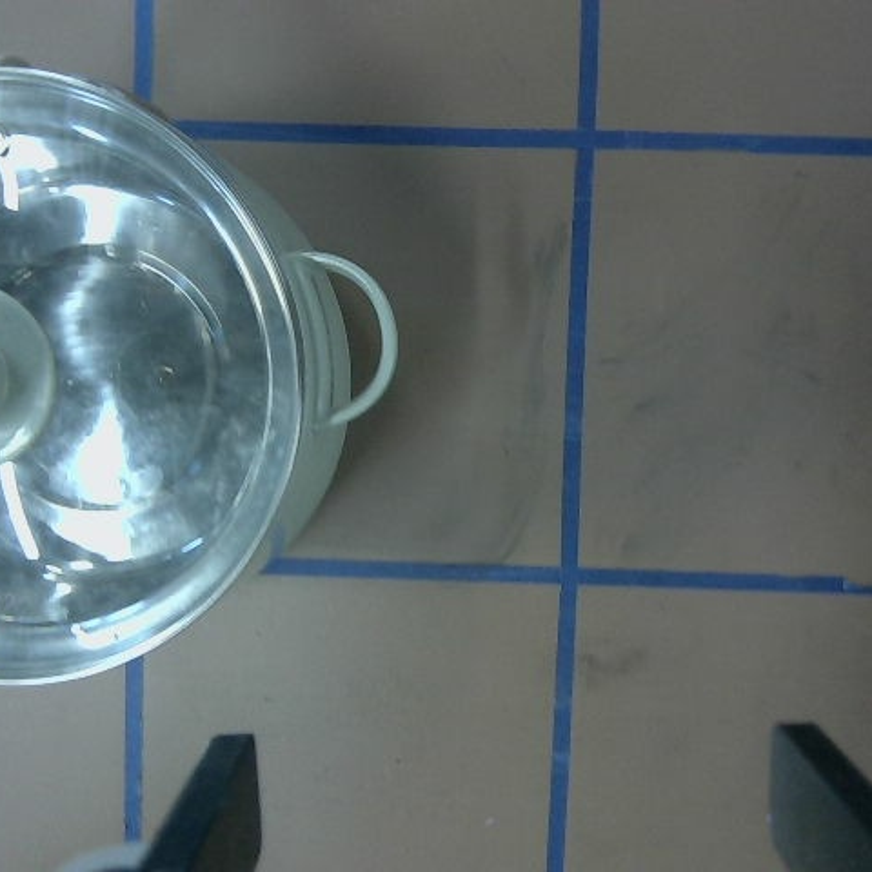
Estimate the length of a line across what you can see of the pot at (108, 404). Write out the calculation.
True size ≈ 22.3 cm
Opposite edges: (128, 97), (128, 658)
Size in pixels = 658 - 97 = 561 px
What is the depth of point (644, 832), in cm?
48.0
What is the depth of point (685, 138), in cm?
45.4
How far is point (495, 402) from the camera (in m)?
0.466
